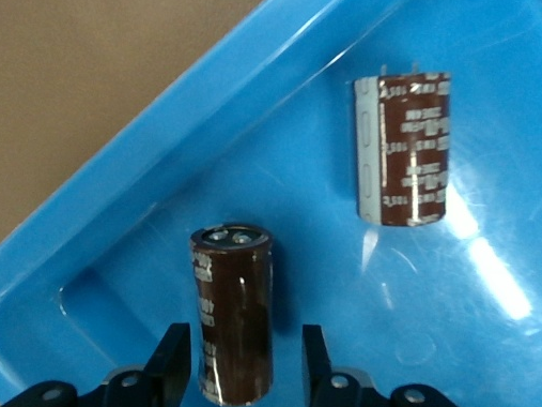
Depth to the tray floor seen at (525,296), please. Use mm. 162 millimeters
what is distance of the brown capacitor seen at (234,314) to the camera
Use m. 0.138 meters
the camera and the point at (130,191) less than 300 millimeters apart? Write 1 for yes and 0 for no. 1
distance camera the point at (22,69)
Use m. 0.155 meters
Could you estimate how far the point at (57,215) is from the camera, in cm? 13.3 centimeters
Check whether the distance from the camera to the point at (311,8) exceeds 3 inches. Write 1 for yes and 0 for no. 1
